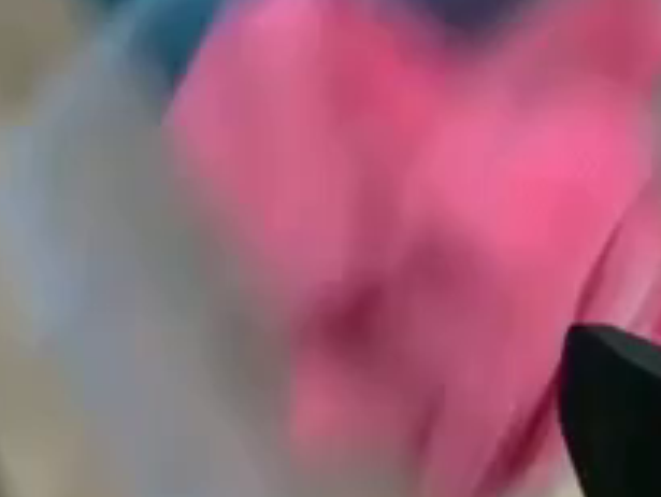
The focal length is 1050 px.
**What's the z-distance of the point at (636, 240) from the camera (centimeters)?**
31.8 centimeters, roughly.

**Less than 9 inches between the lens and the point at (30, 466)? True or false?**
false

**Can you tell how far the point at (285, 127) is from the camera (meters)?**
Somewhere near 0.298 meters.

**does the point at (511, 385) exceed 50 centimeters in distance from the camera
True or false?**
false

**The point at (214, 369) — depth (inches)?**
About 17.9 inches from the camera.

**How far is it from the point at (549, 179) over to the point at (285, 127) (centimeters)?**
7.3 centimeters

